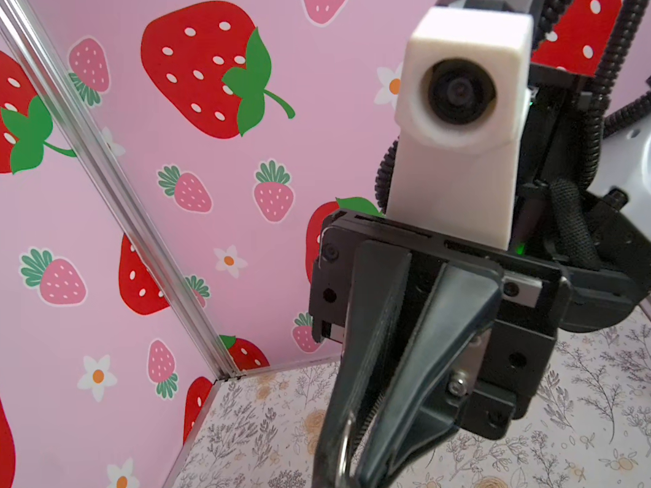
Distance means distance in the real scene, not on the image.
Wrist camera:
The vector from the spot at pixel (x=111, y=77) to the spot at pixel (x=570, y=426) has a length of 30 inches.
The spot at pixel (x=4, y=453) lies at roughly 19 inches from the camera.
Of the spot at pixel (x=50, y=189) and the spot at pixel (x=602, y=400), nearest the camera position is the spot at pixel (x=602, y=400).
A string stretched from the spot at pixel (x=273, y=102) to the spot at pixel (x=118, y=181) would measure 12 inches.
